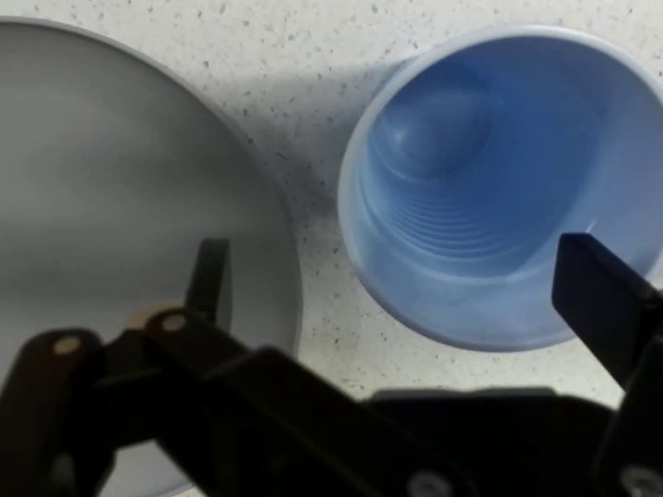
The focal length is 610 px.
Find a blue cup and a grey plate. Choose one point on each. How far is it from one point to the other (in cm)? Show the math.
Blue cup: pixel (519, 143), depth ~ 25.9 cm
Grey plate: pixel (13, 182), depth ~ 29.9 cm
Difference across the image ~ 23.3 cm
Depth difference = 29.9 - 25.9 = 4.0 cm
Distance = sqrt(difference across the image**2 + depth difference**2) = sqrt(23.3**2 + 4.0**2) = 23.6 cm
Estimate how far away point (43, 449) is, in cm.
8.5
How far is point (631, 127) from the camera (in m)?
0.172
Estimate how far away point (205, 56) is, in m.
0.278
